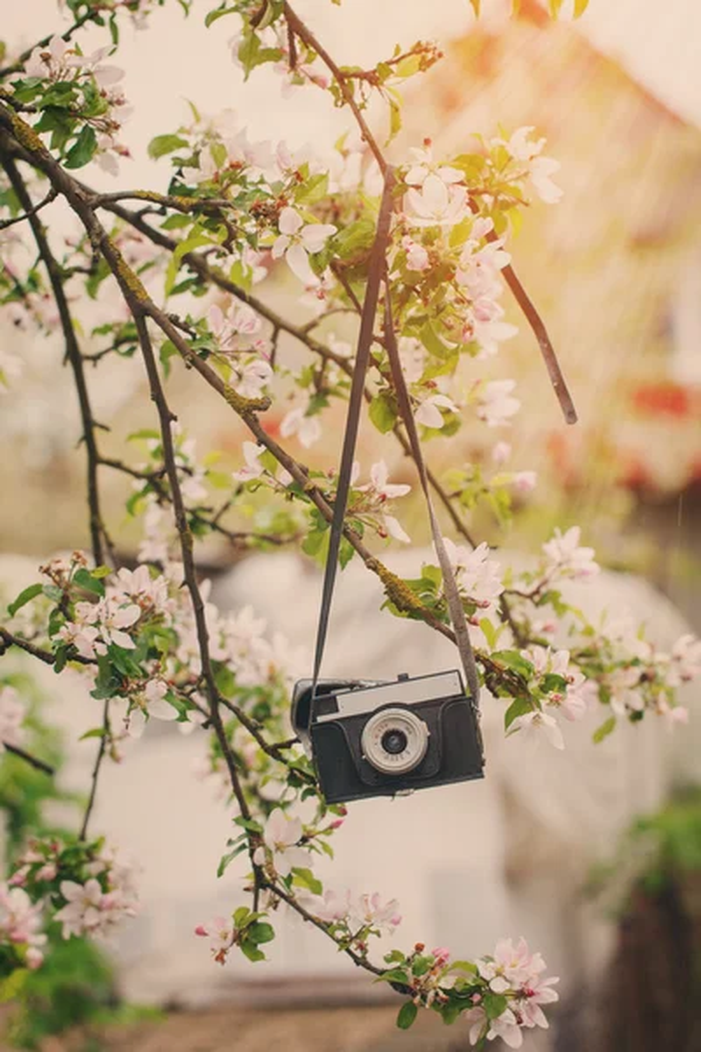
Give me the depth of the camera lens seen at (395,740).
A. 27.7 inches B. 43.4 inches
B
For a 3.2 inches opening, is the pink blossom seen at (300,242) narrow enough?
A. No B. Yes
B
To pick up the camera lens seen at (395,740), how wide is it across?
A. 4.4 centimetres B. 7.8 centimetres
A
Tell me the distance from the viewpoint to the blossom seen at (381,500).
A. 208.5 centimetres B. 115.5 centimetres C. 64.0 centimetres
B
